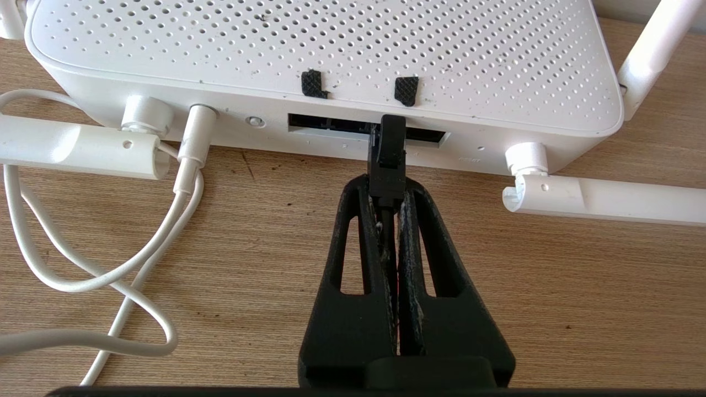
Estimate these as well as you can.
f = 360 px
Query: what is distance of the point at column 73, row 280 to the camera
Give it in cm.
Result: 12.1 cm
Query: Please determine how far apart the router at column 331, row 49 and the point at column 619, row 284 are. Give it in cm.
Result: 15.7 cm
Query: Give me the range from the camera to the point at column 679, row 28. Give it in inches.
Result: 5.0 in
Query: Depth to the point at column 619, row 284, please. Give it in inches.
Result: 6.2 in
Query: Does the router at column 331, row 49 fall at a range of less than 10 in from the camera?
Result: yes
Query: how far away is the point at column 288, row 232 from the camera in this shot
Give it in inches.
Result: 5.5 in
